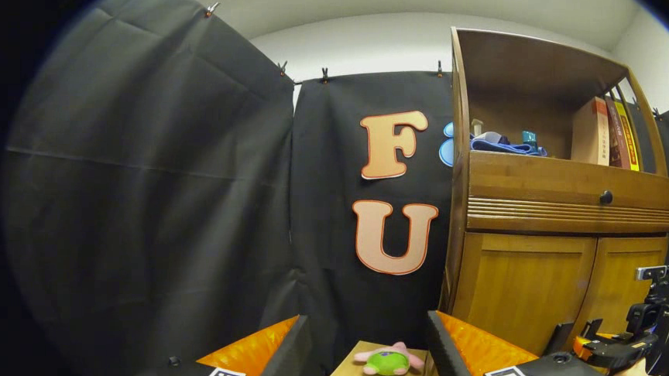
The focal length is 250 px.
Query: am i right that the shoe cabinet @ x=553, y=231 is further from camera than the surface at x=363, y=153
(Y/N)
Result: N
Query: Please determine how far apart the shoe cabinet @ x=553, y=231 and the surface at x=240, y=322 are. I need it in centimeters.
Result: The distance is about 91.0 centimeters.
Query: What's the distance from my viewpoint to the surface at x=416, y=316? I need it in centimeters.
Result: Maybe 82.6 centimeters.
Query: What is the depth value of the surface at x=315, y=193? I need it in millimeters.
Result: 1054 millimeters.
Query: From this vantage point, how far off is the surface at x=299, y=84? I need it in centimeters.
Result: The camera is 120.0 centimeters from the surface at x=299, y=84.
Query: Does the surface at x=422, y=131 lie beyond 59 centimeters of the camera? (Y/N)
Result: Y
